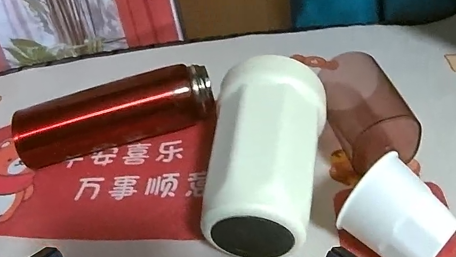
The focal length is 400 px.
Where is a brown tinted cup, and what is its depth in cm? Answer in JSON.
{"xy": [374, 104], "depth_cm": 28.5}
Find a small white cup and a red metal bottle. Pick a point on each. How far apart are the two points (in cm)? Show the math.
Small white cup: pixel (398, 216), depth ~ 21.9 cm
Red metal bottle: pixel (112, 117), depth ~ 37.0 cm
Difference across the image ~ 21.5 cm
Depth difference = 37.0 - 21.9 = 15.1 cm
Straight-line distance = sqrt(difference across the image**2 + depth difference**2) = sqrt(21.5**2 + 15.1**2) = 26.3 cm
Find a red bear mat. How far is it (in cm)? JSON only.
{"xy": [118, 189], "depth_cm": 35.4}
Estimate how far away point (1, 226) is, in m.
0.346
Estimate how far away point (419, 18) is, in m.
0.474
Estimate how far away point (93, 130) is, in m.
0.373
